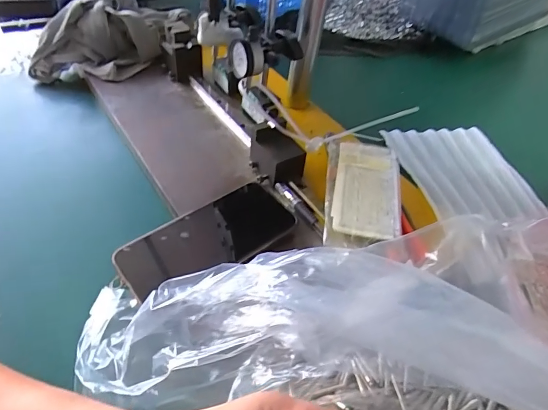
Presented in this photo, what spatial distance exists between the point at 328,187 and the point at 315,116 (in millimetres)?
155

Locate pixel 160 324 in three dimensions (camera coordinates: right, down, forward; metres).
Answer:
(-0.091, 0.097, 0.327)

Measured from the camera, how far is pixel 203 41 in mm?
444

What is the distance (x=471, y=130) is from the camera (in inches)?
22.34

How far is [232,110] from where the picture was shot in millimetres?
539

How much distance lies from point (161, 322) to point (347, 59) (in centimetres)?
56.6

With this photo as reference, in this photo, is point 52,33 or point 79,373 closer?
point 79,373

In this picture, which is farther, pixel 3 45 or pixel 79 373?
pixel 3 45

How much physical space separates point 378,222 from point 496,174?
0.220 metres

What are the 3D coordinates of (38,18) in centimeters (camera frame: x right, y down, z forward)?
(-41.0, -32.5, 70.7)

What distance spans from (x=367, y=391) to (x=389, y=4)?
751 millimetres

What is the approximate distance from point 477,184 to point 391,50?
0.337 m

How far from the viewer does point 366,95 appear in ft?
2.611

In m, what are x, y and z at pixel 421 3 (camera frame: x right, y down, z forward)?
(0.261, -0.358, 0.720)

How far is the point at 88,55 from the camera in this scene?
59.3 centimetres

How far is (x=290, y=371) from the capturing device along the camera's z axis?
27.6 cm

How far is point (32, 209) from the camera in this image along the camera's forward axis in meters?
0.510

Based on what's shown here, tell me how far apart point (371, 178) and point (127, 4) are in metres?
0.471

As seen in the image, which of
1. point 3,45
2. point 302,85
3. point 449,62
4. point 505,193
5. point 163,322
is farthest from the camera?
point 3,45

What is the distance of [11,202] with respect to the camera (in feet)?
1.659

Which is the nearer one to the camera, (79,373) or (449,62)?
(79,373)

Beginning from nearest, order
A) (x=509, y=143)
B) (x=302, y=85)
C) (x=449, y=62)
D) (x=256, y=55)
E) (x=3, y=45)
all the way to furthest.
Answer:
(x=256, y=55), (x=302, y=85), (x=449, y=62), (x=509, y=143), (x=3, y=45)

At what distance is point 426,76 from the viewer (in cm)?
76.5
